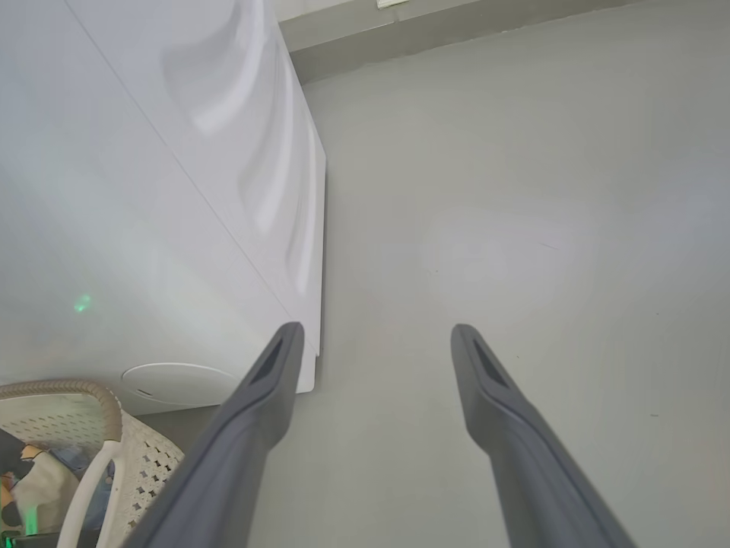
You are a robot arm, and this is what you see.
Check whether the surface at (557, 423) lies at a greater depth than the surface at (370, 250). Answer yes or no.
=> no
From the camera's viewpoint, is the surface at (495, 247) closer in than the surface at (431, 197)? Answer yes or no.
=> yes
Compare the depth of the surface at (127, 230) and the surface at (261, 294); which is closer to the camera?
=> Looks like the surface at (127, 230).
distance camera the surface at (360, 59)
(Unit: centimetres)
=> Its depth is about 90.1 cm.
